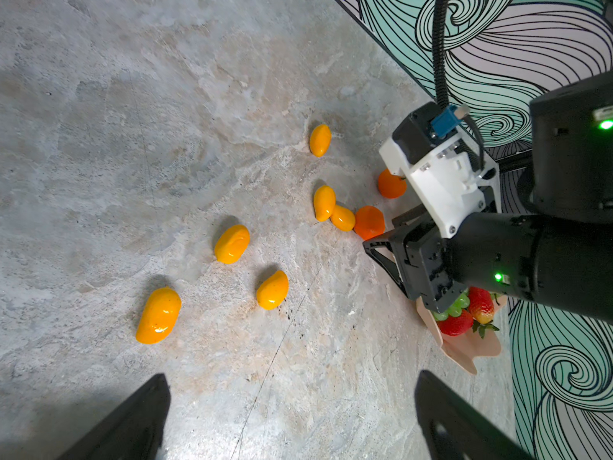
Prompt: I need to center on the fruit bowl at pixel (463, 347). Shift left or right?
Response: From what I can see, right.

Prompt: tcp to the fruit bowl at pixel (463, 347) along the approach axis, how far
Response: 21.2 cm forward.

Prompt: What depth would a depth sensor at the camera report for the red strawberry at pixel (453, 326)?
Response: It's 37.4 cm away.

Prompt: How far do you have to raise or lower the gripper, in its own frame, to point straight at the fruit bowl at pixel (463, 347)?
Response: In the gripper's frame, the vertical correction needed to align with the fruit bowl at pixel (463, 347) is 22.8 cm down.

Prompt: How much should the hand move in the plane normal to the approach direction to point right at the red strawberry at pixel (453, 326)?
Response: Move the gripper 23.3 cm to the right and 19.2 cm down.

